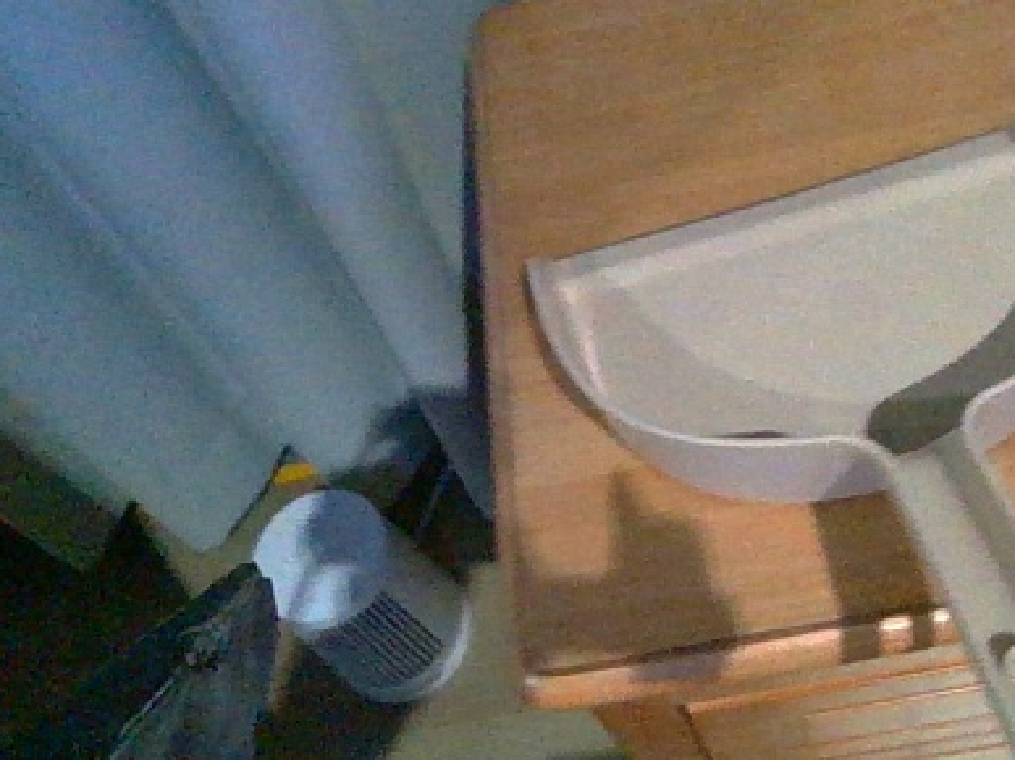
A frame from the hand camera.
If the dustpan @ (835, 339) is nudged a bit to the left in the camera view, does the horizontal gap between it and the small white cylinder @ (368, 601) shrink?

Yes.

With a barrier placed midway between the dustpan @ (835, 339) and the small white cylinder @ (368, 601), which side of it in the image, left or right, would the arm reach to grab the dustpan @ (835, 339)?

Right.

